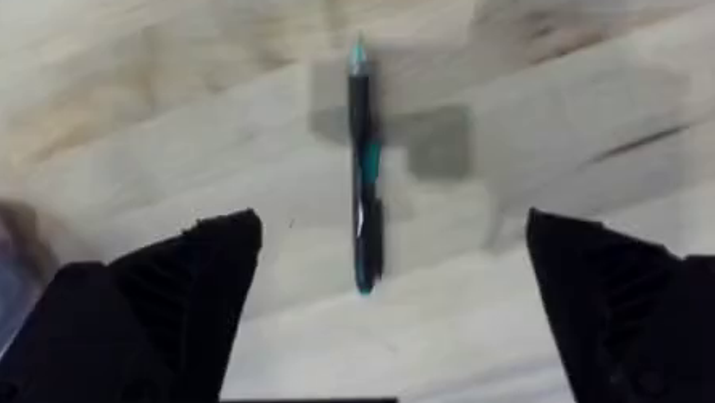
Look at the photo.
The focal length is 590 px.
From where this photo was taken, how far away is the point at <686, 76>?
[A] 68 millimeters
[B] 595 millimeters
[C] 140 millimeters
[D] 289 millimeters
D

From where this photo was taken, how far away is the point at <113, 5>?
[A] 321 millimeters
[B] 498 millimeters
A

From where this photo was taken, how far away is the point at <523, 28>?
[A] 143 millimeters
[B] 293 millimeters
B

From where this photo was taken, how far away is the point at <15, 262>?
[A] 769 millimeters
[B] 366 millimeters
B

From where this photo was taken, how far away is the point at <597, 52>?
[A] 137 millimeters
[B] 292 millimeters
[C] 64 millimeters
B

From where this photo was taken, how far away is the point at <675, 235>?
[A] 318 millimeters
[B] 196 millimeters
A

